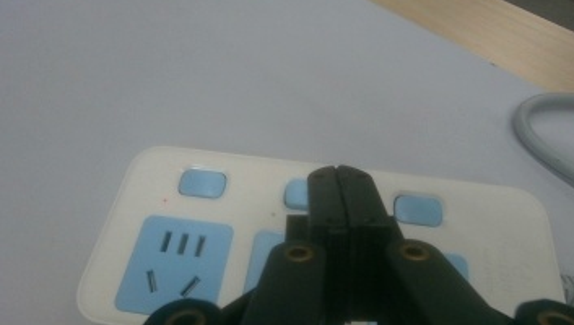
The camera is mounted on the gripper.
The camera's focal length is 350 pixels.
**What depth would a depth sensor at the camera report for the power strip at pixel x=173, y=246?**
Depth: 12.8 centimetres.

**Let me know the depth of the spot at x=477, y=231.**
The depth is 12.7 centimetres.

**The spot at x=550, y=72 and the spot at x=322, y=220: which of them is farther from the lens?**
I'd go with the spot at x=550, y=72.

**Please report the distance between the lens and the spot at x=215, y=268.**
12.3 centimetres, roughly.

